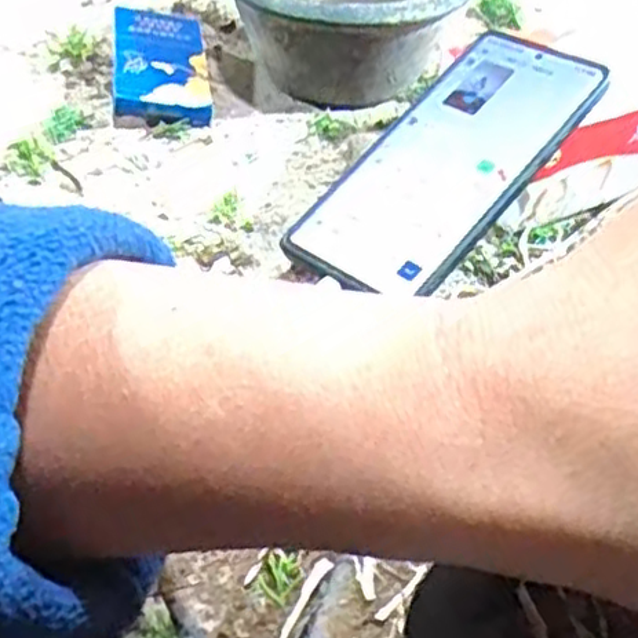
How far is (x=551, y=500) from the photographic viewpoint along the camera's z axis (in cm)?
11.9

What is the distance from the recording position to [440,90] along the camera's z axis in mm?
416

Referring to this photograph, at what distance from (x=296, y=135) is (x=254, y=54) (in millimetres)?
99

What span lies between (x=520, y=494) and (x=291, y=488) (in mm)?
34

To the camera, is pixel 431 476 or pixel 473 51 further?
pixel 473 51

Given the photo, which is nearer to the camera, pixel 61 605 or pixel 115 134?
pixel 61 605

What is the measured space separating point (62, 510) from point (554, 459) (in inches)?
3.44

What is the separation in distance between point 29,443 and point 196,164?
34.8 centimetres

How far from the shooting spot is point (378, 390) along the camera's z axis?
0.415 ft

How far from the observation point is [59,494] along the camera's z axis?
147mm

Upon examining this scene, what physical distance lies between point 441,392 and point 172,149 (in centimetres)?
38.6

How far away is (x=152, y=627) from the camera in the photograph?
85.7 centimetres

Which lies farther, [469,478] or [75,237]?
[75,237]

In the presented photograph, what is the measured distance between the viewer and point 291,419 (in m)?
0.13

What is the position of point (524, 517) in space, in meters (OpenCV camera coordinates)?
(0.029, 0.028, 0.120)

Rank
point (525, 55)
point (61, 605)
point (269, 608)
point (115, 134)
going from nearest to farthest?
point (61, 605)
point (269, 608)
point (525, 55)
point (115, 134)

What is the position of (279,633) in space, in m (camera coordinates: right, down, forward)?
(-0.013, 0.101, 0.277)

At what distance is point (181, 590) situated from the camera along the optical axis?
295 millimetres

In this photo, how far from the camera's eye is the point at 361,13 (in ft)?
1.48

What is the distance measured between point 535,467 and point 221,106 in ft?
1.40

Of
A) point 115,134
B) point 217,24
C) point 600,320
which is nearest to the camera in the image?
point 600,320

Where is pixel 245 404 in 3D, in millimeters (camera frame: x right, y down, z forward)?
(-11, 13, 131)

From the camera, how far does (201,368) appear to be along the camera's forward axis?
13.5cm
